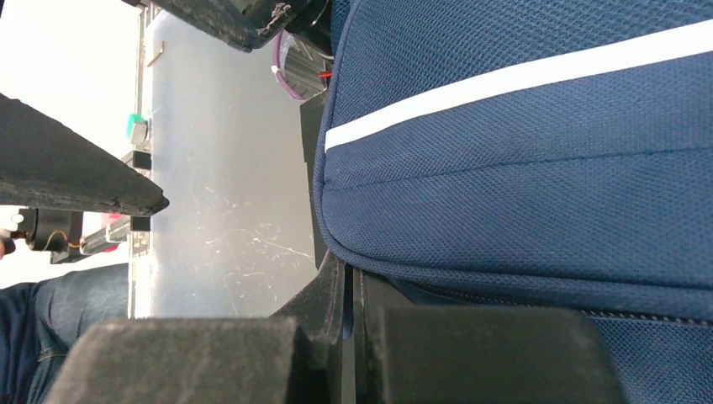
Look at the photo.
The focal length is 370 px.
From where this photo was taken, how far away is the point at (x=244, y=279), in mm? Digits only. 417
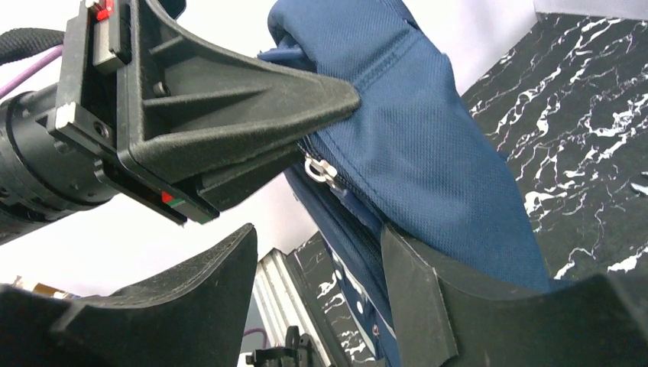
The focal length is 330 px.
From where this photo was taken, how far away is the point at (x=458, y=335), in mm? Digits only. 66
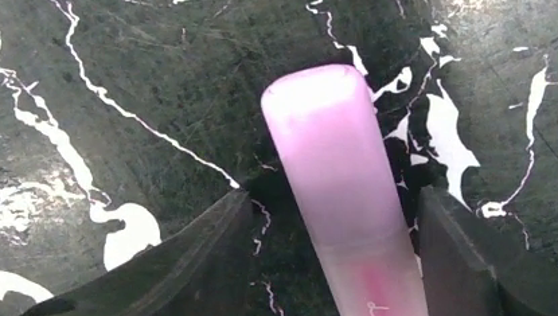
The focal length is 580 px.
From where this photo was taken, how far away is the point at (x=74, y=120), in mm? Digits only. 150
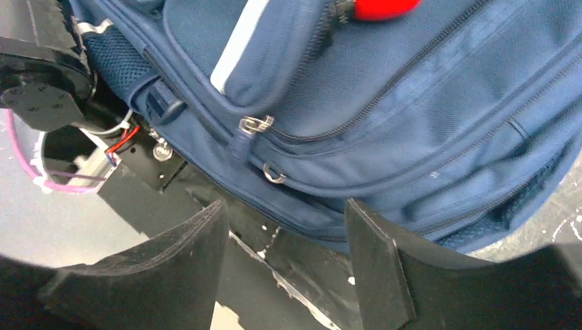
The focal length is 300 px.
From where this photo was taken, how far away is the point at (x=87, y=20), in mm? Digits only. 220
